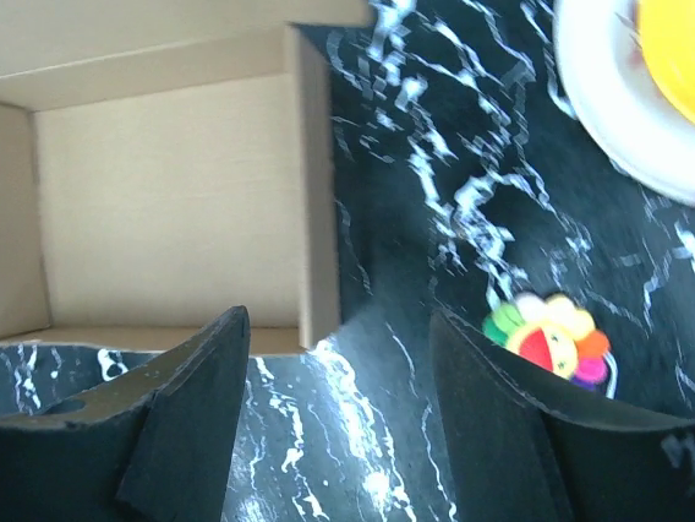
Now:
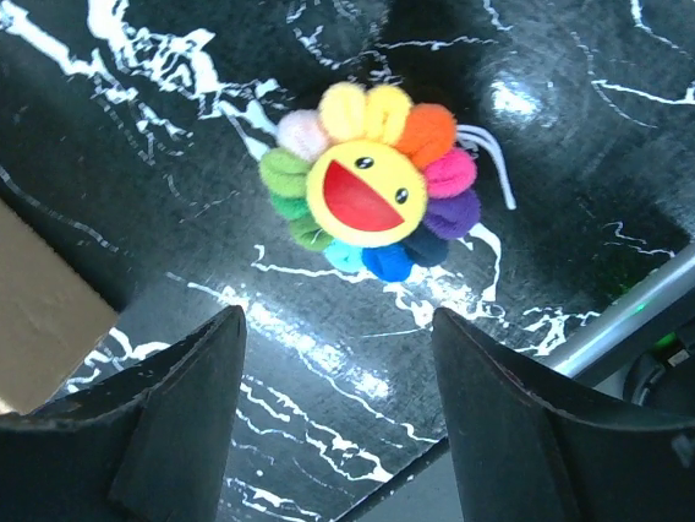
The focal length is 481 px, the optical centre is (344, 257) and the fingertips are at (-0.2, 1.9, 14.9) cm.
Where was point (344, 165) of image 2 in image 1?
[544, 334]
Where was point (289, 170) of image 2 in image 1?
[512, 318]
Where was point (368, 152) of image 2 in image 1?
[559, 335]
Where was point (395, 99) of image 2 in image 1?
[588, 320]
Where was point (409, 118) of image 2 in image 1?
[590, 333]
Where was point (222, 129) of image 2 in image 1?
[481, 276]
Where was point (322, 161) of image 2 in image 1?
[533, 324]
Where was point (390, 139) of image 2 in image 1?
[575, 336]
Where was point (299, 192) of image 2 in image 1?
[506, 331]
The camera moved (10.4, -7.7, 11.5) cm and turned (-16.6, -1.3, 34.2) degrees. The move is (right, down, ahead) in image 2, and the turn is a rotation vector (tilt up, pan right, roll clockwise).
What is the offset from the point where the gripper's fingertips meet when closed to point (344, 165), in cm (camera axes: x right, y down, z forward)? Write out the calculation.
Same point in image 1: (544, 334)
Lens distortion: small
Without the rotation = (544, 334) rotated by (16.6, 1.3, -34.2) degrees = (530, 67)
Parallax in x = 530 - 344 = 186 px
Pixels from centre = 530 - 344 = 186 px
Depth = (focal length * move right - pixels from centre * move ahead) / parallax = (481 * 10.4 - 186 * 11.5) / 186 = (5002.4 - 2139) / 186 = 2863.4 / 186 = 15.4 cm
Right of the camera = (x - centre x) * depth / focal length = (344 - 344) * 15.4 / 481 = 0.0 cm
Down from the camera = (y - centre y) * depth / focal length = (165 - 257) * 15.4 / 481 = -2.9 cm
From the fingertips = (right, down, depth) - fingertips = (0.0, -2.9, 15.4) - (-0.2, 1.9, 14.9) = (0.2, -4.8, 0.5) cm
Between the fingers? no
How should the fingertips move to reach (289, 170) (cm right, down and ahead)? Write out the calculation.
Same point in image 1: (512, 318)
Lens distortion: small
Without the rotation = (512, 318) rotated by (16.6, 1.3, -34.2) degrees = (494, 72)
Parallax in x = 494 - 289 = 205 px
Pixels from centre = 494 - 344 = 150 px
Depth = (focal length * move right - pixels from centre * move ahead) / parallax = (481 * 10.4 - 150 * 11.5) / 205 = (5002.4 - 1725) / 205 = 3277.4 / 205 = 16.0 cm
Right of the camera = (x - centre x) * depth / focal length = (289 - 344) * 16.0 / 481 = -1.8 cm
Down from the camera = (y - centre y) * depth / focal length = (170 - 257) * 16.0 / 481 = -2.9 cm
From the fingertips = (right, down, depth) - fingertips = (-1.8, -2.9, 16.0) - (-0.2, 1.9, 14.9) = (-1.6, -4.8, 1.1) cm
Between the fingers? no
